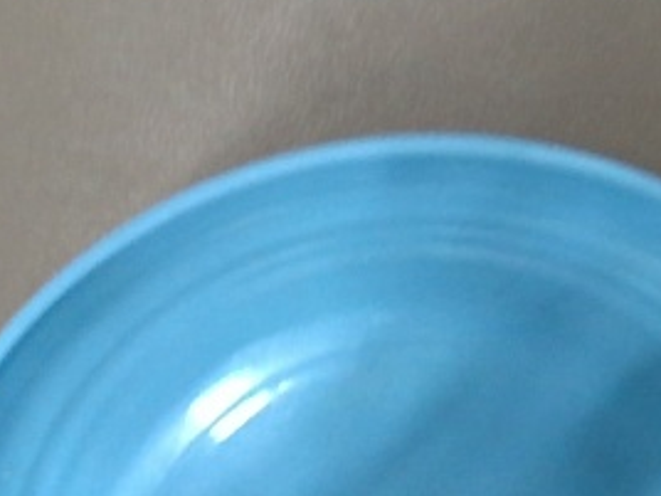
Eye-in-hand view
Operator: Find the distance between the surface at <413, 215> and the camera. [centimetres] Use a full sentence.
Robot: The distance from the camera to the surface at <413, 215> comes out to 17.1 centimeters.
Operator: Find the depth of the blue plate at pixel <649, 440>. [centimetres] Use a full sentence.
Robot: The camera sees the blue plate at pixel <649, 440> at a depth of 17.8 centimeters.
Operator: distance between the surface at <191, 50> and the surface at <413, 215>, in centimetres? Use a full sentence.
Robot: The vector from the surface at <191, 50> to the surface at <413, 215> has a length of 5.4 centimeters.
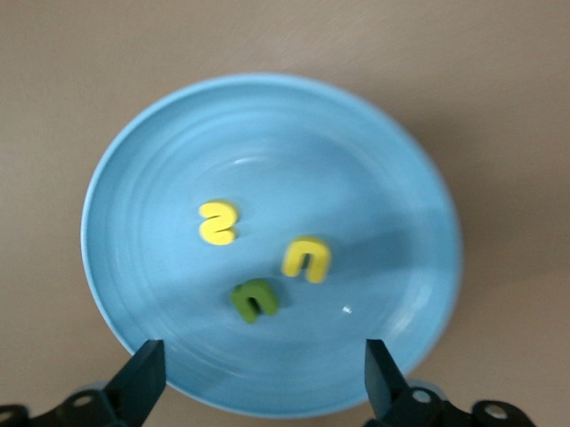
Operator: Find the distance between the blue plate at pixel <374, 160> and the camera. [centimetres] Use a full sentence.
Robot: The distance from the camera to the blue plate at pixel <374, 160> comes out to 16.9 centimeters.
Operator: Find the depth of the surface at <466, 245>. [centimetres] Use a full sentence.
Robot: The camera sees the surface at <466, 245> at a depth of 19.2 centimeters.
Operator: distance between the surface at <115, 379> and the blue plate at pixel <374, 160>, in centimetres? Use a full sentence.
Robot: The vector from the surface at <115, 379> to the blue plate at pixel <374, 160> has a length of 14.1 centimeters.
